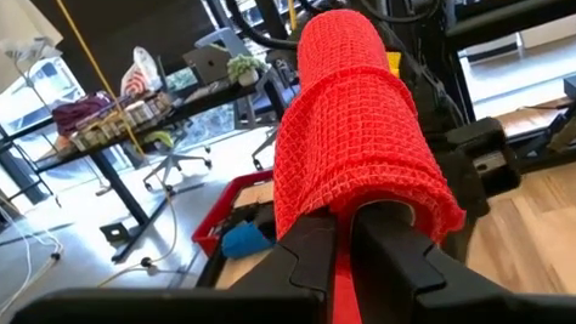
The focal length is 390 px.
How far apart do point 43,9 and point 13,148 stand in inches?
66.39

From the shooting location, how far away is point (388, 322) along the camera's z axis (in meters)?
0.067

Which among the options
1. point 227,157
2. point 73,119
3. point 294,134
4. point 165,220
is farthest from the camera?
point 227,157

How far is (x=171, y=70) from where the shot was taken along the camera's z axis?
373.9cm

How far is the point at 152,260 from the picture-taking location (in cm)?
269.3

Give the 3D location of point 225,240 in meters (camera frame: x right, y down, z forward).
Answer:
(-0.102, 0.128, 0.649)

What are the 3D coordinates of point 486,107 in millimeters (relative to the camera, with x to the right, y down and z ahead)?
(1208, -333, 2344)

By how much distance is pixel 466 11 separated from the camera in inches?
33.96

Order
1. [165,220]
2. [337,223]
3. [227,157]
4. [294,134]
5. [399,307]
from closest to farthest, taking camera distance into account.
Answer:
[399,307], [337,223], [294,134], [165,220], [227,157]

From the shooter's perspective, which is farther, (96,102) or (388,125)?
(96,102)

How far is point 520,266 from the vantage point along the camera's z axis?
420mm

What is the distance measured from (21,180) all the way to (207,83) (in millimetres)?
3393

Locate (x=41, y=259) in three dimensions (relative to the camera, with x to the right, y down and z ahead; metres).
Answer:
(-2.169, 0.855, 3.505)

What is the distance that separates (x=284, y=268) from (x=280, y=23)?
106.8 cm

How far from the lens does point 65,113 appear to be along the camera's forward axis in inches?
101.14

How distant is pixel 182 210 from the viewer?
10.468 feet

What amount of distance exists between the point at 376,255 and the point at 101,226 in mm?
3601

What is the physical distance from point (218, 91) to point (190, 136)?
1.698 metres

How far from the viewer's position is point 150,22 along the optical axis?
140.13 inches

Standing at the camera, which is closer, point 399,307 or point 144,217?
point 399,307

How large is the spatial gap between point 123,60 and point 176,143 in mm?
947

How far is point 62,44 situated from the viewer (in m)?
3.782

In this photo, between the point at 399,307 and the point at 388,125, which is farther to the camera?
the point at 388,125
